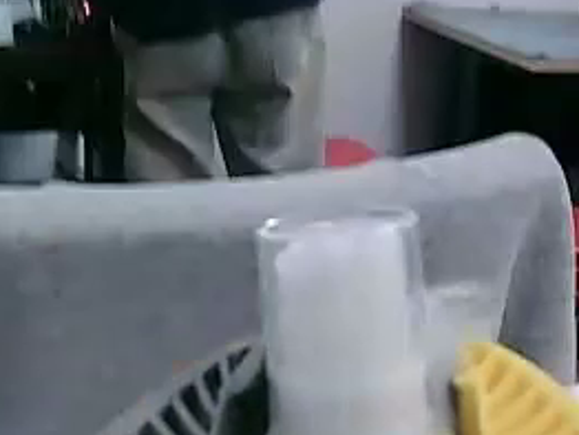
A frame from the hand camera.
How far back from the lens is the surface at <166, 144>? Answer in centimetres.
116.4 centimetres
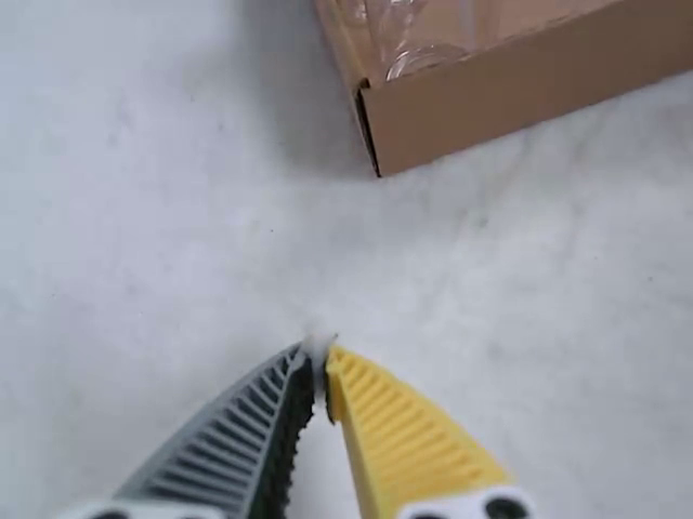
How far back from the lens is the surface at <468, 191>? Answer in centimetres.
17.6 centimetres
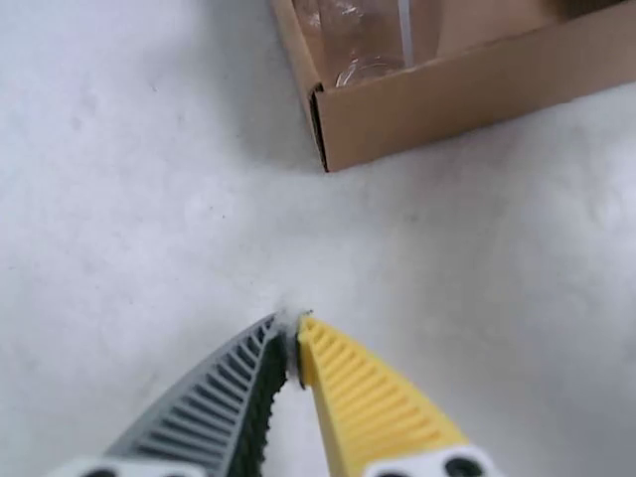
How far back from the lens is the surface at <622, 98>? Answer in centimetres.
18.5 centimetres
